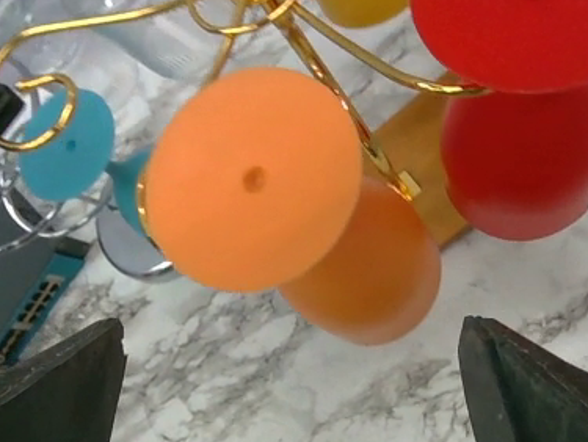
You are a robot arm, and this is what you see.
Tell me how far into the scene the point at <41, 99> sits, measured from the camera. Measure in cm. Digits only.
46.4

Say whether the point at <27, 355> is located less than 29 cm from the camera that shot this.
No.

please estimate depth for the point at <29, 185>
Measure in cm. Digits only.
39.4

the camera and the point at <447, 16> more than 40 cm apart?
No.

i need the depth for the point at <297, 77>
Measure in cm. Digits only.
19.8

